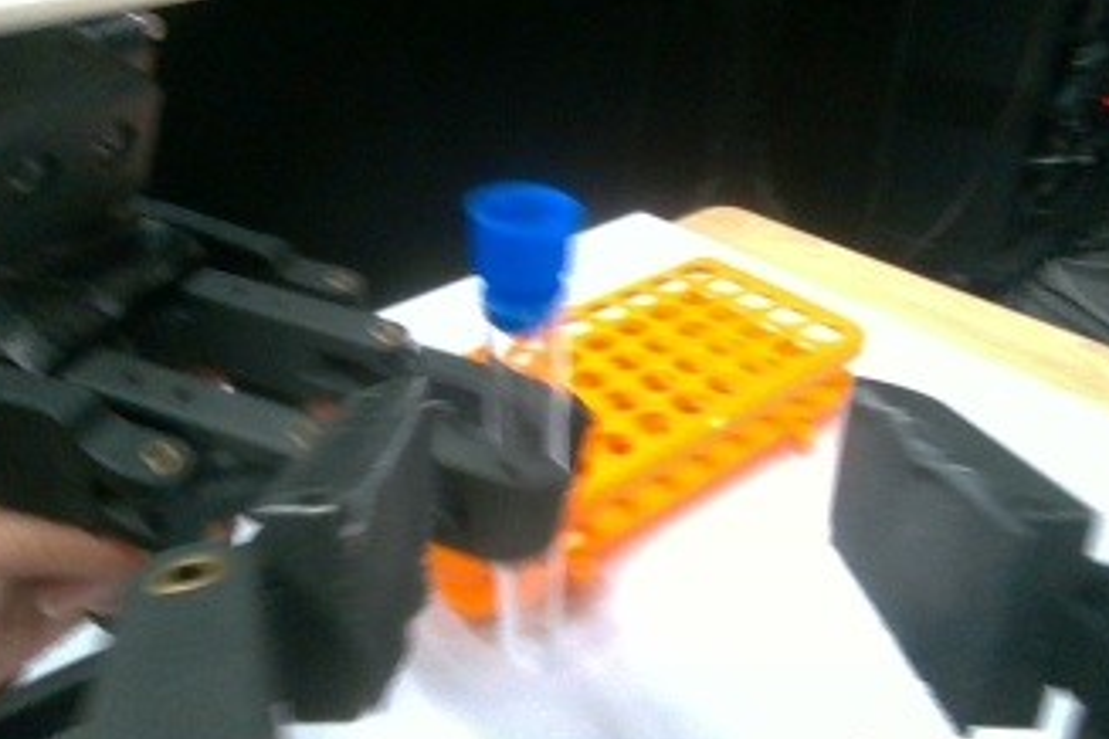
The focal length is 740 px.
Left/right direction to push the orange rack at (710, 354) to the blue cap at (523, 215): left.
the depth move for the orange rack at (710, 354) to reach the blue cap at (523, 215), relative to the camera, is closer
